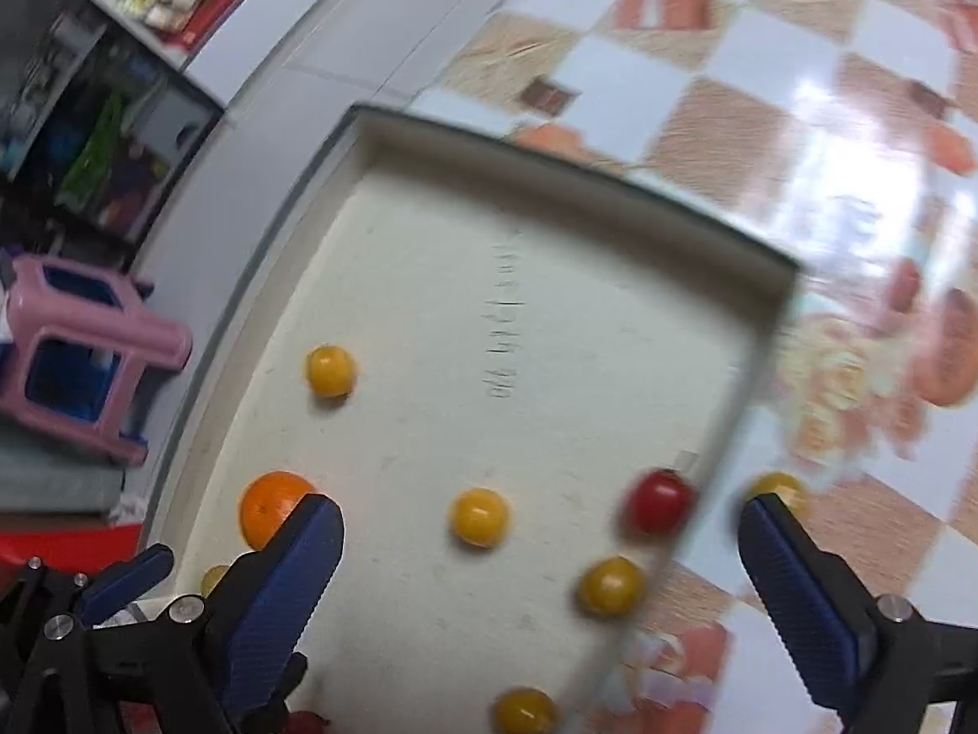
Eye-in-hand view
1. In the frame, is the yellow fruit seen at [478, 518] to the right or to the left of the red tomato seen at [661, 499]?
left
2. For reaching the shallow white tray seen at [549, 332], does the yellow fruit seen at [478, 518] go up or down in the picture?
up
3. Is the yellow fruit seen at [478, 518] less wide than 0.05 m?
Yes
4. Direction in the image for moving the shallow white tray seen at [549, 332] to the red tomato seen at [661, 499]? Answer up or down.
down
